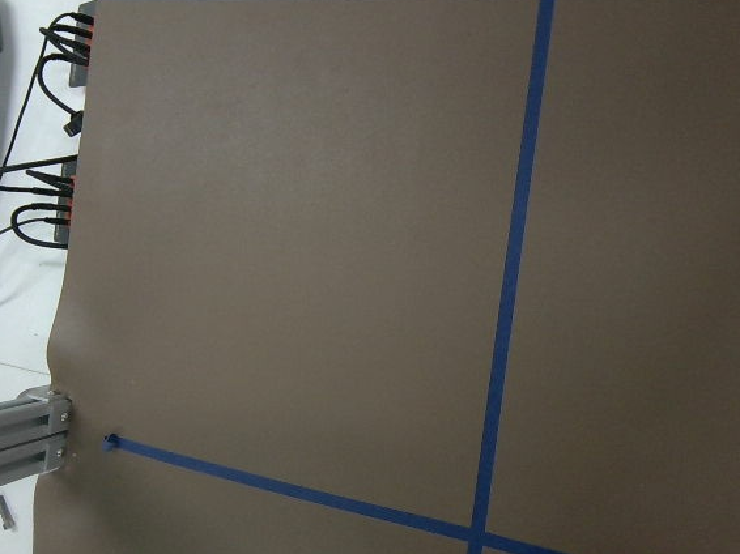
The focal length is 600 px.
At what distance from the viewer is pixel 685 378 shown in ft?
1.300

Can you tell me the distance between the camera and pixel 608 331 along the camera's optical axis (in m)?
0.411

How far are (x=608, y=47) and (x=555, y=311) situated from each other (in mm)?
183

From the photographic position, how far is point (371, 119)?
0.464 metres

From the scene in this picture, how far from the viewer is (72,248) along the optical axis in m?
0.552

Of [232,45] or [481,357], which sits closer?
[481,357]

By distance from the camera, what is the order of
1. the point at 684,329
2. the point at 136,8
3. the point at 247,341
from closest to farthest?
the point at 684,329 → the point at 247,341 → the point at 136,8

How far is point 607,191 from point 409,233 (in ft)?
0.457

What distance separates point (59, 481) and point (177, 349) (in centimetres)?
17.9

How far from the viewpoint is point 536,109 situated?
0.426 m

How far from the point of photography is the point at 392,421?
1.499ft

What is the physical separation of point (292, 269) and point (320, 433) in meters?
0.131

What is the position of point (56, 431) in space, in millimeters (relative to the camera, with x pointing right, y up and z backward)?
(-279, -138, -533)

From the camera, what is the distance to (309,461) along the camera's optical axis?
478mm

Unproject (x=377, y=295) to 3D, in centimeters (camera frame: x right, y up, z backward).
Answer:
(0.5, -1.4, -46.2)

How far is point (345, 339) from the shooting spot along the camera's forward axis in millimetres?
469

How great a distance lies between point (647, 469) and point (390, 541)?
19.0 cm

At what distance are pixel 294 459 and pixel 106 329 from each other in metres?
0.211

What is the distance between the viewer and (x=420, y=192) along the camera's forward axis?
0.452 metres

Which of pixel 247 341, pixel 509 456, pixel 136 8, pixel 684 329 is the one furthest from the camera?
pixel 136 8

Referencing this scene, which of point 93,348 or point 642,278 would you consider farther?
point 93,348

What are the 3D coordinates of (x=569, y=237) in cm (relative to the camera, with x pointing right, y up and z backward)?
(13.7, 2.7, -41.9)

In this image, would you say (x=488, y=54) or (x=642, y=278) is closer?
(x=642, y=278)
